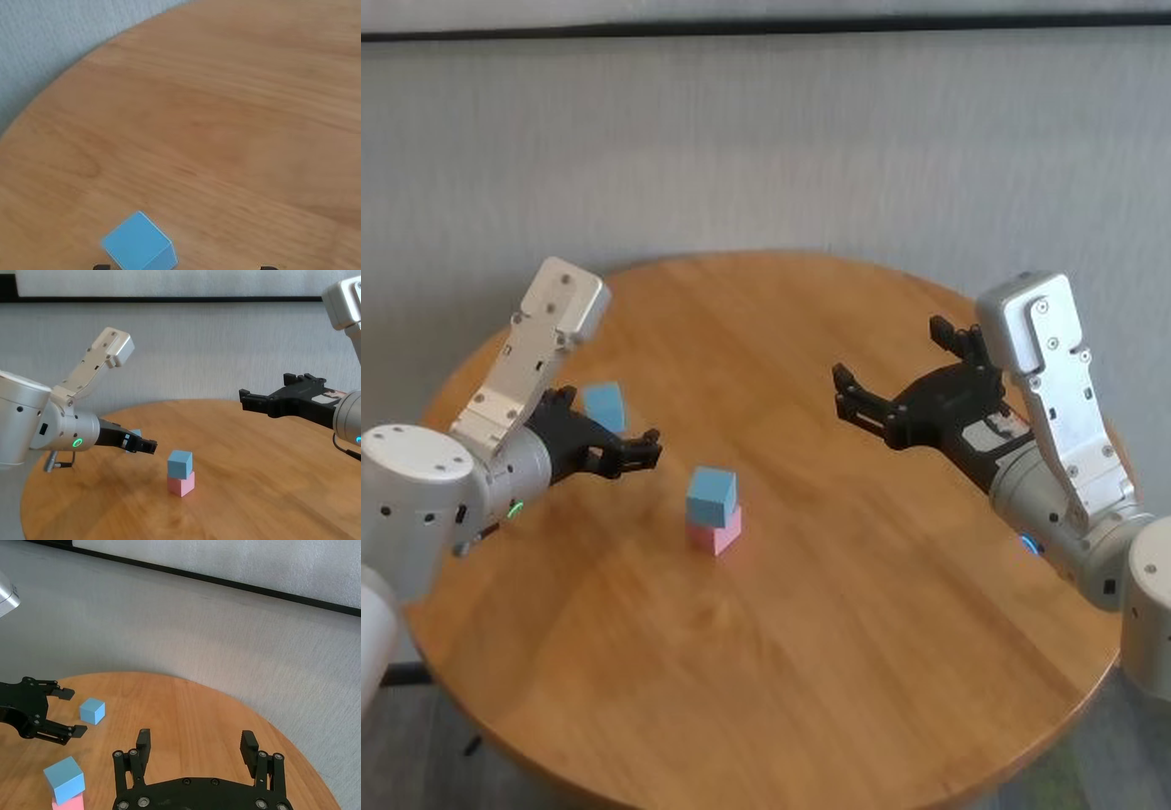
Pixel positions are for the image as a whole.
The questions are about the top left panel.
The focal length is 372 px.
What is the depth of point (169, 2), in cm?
39.7
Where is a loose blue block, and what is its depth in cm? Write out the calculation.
Pixel: (139, 251)
Endpoints: (120, 268), (164, 232)
Size in the image = √((164 - 120)² + (268 - 232)²) = 57 px
Physical size ≈ 3.1 cm
Distance from the camera = focal length · physical size / size in the image = 372 · 3.1 / 57 = 20.2 cm
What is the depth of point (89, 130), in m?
0.312
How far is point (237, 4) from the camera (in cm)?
38.4
